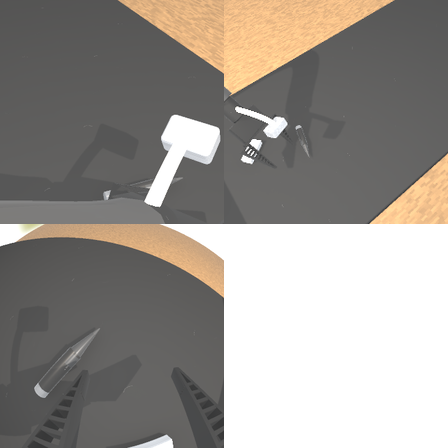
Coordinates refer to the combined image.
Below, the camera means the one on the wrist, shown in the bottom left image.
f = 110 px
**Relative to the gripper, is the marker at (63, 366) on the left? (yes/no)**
Yes.

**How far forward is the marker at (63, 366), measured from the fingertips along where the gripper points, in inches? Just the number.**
0.5

